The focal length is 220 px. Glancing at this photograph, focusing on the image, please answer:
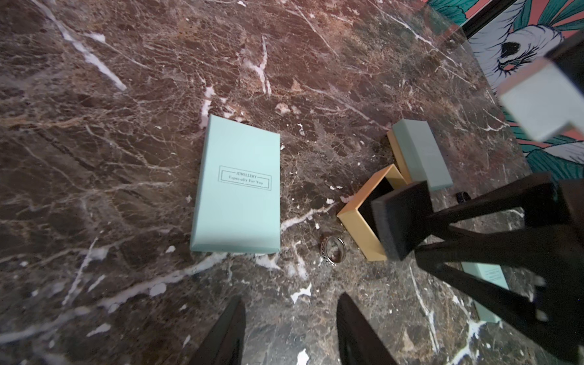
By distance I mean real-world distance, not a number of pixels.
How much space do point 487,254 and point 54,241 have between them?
23.3 cm

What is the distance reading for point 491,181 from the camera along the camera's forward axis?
385mm

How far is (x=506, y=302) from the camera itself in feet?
0.44

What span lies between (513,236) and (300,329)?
138 mm

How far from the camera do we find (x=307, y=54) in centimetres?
26.0

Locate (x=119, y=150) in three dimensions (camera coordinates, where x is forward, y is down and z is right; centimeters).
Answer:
(13.9, -1.9, -10.9)

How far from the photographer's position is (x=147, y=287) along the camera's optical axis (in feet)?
0.41

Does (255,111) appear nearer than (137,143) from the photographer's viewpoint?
No

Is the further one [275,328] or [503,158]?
[503,158]

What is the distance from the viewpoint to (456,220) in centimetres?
17.6

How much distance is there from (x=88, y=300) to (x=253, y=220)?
9.0 cm

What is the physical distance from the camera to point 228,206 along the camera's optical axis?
0.13 metres

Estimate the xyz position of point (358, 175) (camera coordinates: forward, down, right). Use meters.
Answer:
(0.234, -0.007, 0.069)

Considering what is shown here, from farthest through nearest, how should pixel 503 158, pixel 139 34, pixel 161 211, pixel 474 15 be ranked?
pixel 474 15
pixel 503 158
pixel 139 34
pixel 161 211

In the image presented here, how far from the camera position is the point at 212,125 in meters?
0.14

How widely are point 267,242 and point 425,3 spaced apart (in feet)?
2.41

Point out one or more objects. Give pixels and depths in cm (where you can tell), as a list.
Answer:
- labelled mint-green box (234,187): 13.7 cm
- ring (324,251)

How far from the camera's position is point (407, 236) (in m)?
0.18
